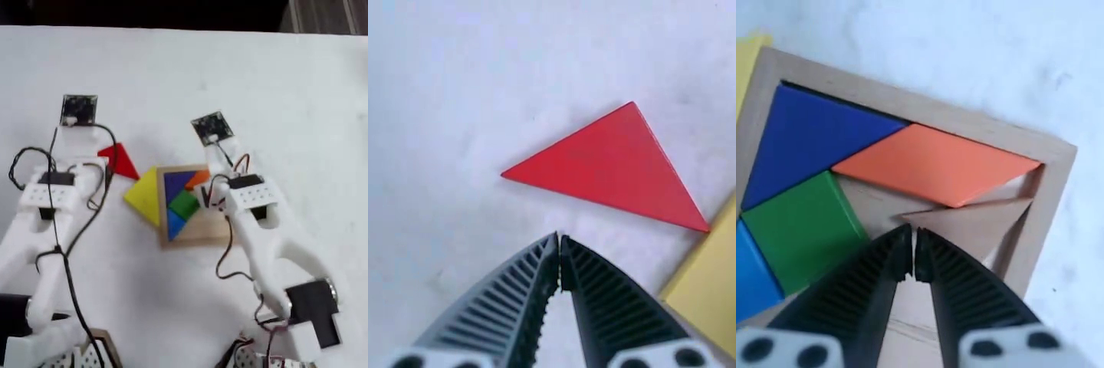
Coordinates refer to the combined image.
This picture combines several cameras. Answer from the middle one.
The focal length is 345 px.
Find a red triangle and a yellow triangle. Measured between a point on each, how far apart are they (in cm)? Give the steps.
Red triangle: pixel (609, 172), depth ≈ 15.3 cm
Yellow triangle: pixel (732, 300), depth ≈ 14.8 cm
Gap across the image ≈ 7.5 cm
Depth gap = 15.3 − 14.8 = 0.5 cm
Total distance = √(gap across the image² + depth gap²) = √(7.5² + 0.5²) = 7.5 cm
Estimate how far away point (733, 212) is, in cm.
15.2
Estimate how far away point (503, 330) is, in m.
0.08
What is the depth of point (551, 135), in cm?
16.2
